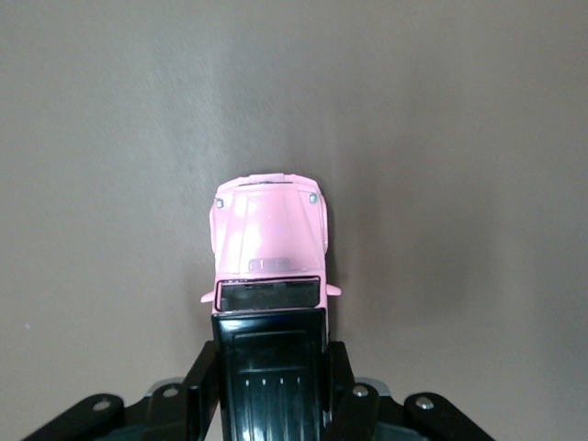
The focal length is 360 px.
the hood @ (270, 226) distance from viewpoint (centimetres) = 14.4
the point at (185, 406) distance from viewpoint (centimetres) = 10.8
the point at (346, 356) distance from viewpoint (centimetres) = 14.4
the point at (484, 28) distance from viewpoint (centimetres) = 16.3
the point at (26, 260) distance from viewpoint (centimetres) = 17.3
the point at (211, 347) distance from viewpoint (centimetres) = 15.6
